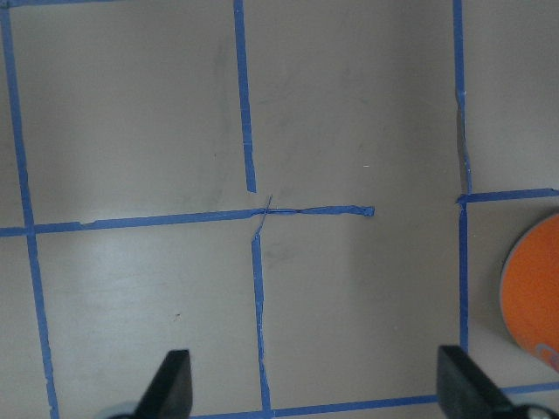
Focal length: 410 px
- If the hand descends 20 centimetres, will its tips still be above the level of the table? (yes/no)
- Yes
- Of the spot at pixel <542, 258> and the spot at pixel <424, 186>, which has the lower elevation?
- The spot at pixel <424, 186>
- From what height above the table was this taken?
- 44.6 centimetres
